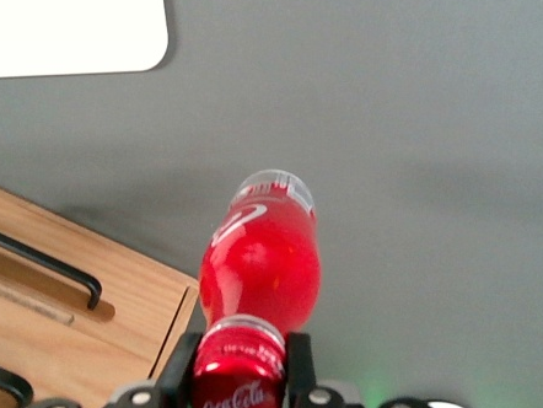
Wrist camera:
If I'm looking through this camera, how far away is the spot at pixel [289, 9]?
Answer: 485 mm
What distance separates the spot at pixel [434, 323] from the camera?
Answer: 641 mm
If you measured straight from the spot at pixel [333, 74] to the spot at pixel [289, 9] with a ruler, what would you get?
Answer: 82 mm
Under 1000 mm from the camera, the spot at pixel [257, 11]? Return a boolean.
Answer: true
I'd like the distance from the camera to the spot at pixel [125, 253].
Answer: 594 mm
